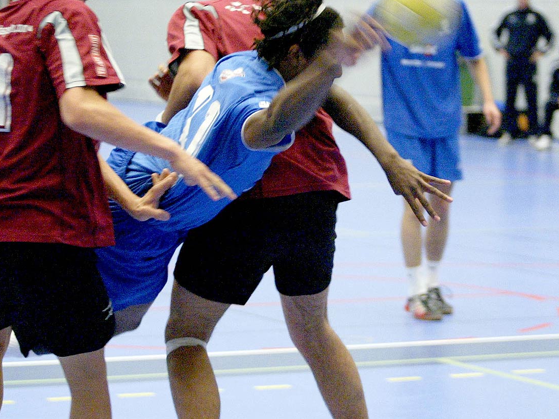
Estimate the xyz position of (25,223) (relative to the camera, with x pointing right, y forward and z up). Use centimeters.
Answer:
(-67, 315, -4)

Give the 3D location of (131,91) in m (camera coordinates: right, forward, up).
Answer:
(-3.62, 28.96, 2.89)

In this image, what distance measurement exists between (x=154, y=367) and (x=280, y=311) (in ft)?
4.95

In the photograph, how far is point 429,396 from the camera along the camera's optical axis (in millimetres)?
5015

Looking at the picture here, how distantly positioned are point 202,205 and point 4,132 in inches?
22.7

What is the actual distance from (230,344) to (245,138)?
296 centimetres

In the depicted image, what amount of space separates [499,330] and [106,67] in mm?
3775

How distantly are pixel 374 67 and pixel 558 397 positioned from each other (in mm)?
17516

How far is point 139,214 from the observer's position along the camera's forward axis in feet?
10.7

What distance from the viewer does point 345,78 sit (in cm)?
2278

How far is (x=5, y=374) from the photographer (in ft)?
17.4

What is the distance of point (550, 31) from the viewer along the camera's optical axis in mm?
18884

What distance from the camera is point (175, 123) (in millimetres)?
3461

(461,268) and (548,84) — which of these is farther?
(548,84)

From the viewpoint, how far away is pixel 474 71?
698cm

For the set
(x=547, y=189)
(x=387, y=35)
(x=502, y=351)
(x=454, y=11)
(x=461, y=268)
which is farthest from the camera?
(x=547, y=189)

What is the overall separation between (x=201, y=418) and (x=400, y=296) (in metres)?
4.08

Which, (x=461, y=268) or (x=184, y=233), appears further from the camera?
(x=461, y=268)

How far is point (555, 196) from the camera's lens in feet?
40.7

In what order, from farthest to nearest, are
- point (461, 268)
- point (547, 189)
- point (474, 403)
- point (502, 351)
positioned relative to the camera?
1. point (547, 189)
2. point (461, 268)
3. point (502, 351)
4. point (474, 403)

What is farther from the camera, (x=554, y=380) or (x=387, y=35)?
(x=554, y=380)

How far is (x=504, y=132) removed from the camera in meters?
19.4

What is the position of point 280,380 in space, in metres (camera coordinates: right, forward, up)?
(0.00, 5.26, -0.76)
